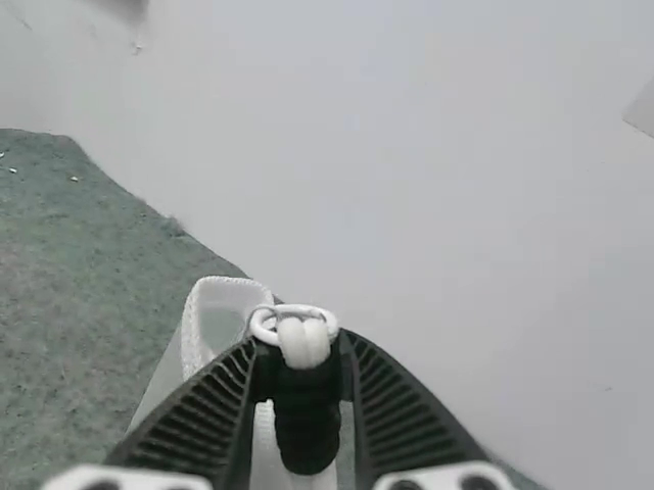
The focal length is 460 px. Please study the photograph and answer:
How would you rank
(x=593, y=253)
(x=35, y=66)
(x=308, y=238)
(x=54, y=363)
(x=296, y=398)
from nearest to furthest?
(x=296, y=398)
(x=54, y=363)
(x=593, y=253)
(x=308, y=238)
(x=35, y=66)

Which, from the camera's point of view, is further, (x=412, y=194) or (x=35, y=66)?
(x=35, y=66)

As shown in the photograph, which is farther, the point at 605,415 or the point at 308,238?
the point at 308,238

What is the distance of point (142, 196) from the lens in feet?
2.051

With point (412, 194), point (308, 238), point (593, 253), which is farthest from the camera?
point (308, 238)

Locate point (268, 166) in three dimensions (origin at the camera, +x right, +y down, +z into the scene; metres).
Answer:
(-0.080, -0.091, 0.531)

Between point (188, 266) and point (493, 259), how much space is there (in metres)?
0.337

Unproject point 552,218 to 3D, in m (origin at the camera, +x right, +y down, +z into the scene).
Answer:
(0.191, -0.024, 0.412)

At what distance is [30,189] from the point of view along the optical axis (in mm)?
542

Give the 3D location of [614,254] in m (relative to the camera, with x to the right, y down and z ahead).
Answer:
(0.237, 0.008, 0.395)

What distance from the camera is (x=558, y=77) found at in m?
0.390

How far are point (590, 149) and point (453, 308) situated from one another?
0.623 feet

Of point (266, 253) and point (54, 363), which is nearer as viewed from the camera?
point (54, 363)

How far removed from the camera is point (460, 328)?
467 millimetres

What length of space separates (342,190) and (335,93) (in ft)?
0.329

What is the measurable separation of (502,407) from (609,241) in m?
0.192

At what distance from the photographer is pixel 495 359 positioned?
45.8 centimetres

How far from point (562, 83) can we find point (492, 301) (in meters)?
0.204

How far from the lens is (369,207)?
485mm

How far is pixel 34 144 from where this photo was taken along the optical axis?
627 mm

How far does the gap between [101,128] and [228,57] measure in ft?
0.761

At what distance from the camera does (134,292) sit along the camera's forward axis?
1.531 ft

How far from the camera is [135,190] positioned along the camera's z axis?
0.629m
